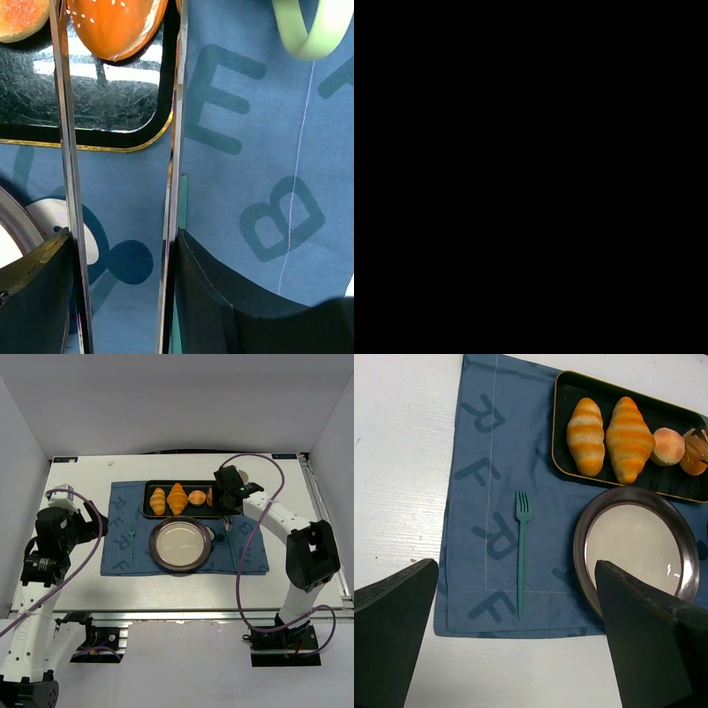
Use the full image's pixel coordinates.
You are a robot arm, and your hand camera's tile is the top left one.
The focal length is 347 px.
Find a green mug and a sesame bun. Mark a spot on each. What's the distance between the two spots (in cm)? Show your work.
Green mug: at (311, 48), depth: about 14.3 cm
Sesame bun: at (117, 13), depth: about 17.4 cm
Gap in the image plane: about 8.9 cm
Depth gap = 17.4 - 14.3 = 3.1 cm
Total distance = sqrt(gap in the image plane^2 + depth gap^2) = sqrt(8.9^2 + 3.1^2) = 9.4 cm
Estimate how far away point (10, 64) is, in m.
0.212
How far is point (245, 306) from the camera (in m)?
0.070
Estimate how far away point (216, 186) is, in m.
0.227
